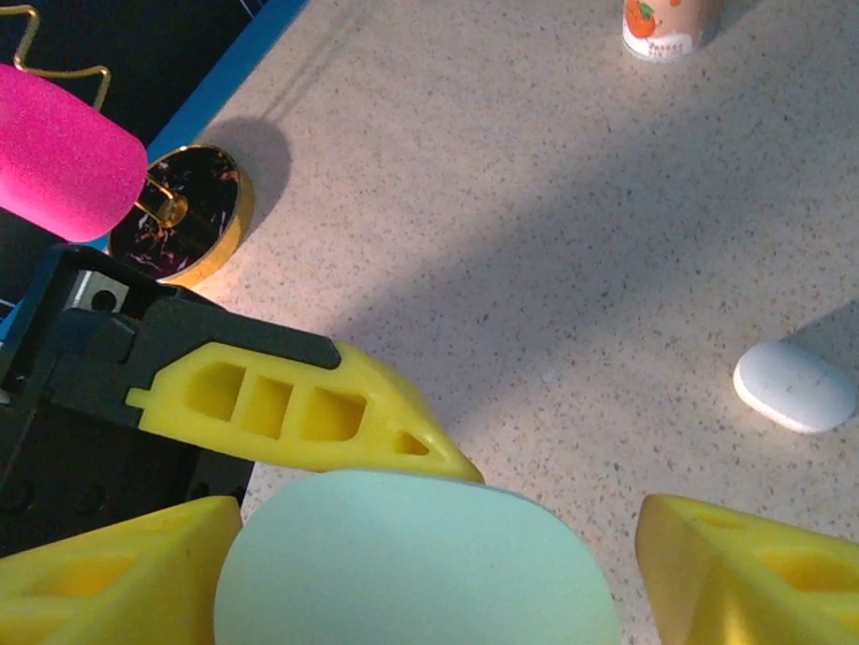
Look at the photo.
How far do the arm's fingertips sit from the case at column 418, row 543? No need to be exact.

2 cm

